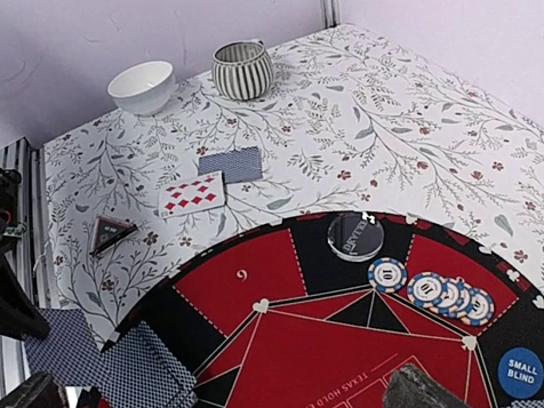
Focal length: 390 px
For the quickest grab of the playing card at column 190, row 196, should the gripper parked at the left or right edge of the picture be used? left
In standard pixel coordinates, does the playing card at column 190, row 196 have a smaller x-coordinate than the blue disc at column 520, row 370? yes
